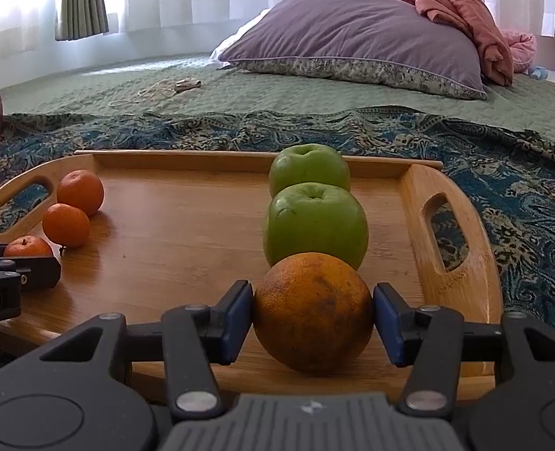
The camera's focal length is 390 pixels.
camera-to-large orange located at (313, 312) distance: 12 cm.
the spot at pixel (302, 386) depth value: 13 cm.
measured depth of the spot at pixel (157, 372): 13 cm.
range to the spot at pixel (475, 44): 81 cm.
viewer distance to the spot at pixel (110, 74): 122 cm.
